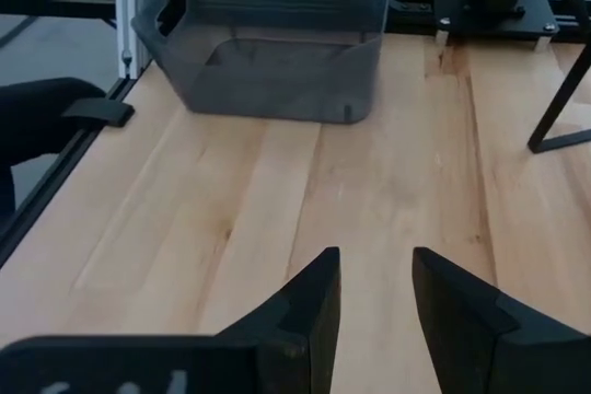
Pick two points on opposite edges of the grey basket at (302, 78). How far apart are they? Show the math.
Physical size ≈ 18.0 cm
Opposite edges: (157, 61), (377, 61)
Size in the image = 377 − 157 = 220 px
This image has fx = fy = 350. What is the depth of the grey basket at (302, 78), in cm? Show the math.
Distance = focal length × physical size ÷ size in the image = 350 × 18.0 ÷ 220 = 28.6 cm
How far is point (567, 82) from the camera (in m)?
0.240
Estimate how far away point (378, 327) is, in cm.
21.5
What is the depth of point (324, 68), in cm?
27.4
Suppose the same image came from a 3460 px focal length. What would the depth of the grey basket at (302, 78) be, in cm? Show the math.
Distance = focal length × physical size ÷ size in the image = 3460 × 18.0 ÷ 220 = 283.1 cm
